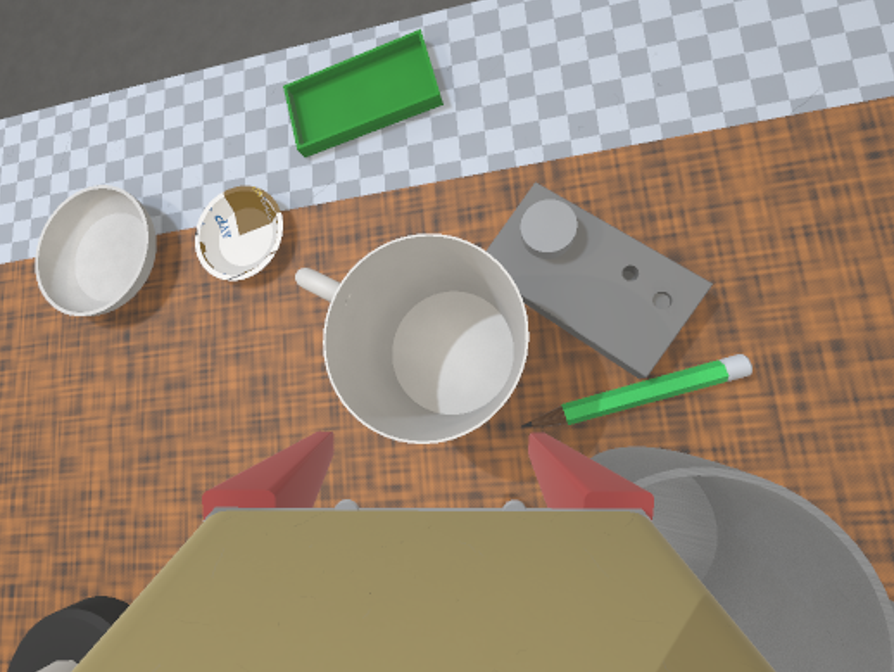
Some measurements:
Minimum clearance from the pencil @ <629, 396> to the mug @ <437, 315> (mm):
18
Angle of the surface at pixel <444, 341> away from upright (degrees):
90
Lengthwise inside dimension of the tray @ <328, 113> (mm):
91
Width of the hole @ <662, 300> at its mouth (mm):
9
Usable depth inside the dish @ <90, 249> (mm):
16
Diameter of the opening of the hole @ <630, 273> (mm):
8
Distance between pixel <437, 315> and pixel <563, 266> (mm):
73
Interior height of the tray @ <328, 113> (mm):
8
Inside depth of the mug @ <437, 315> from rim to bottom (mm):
67
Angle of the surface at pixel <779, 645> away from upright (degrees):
2
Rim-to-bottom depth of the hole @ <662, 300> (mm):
4
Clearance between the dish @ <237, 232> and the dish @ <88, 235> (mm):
27
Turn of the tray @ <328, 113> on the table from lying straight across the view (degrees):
15
